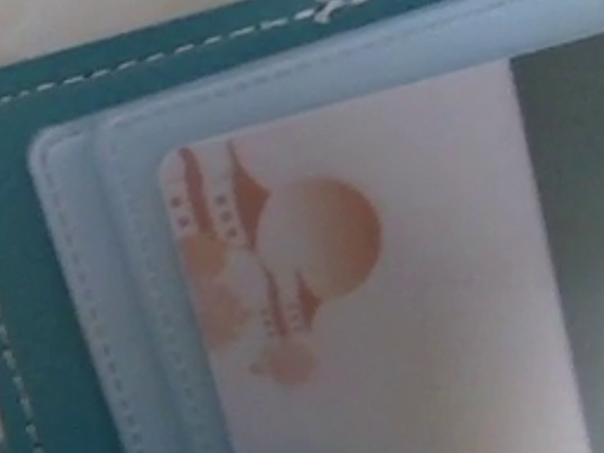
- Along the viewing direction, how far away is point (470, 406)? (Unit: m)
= 0.101
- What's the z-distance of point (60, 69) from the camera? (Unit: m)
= 0.094
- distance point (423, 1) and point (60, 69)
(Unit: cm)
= 3.7
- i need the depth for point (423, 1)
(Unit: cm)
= 9.6
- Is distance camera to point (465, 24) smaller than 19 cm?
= yes
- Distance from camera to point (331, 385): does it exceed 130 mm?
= no
